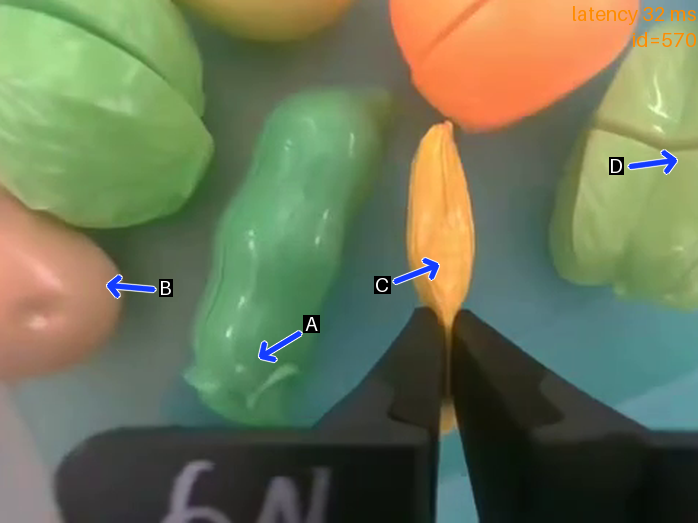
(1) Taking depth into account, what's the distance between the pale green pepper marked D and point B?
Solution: 5.1 inches.
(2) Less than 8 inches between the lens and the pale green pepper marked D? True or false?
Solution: True.
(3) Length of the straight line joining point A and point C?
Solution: 1.7 inches.
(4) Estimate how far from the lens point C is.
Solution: 3.9 inches.
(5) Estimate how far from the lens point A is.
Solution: 4.2 inches.
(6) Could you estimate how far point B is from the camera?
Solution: 4.2 inches.
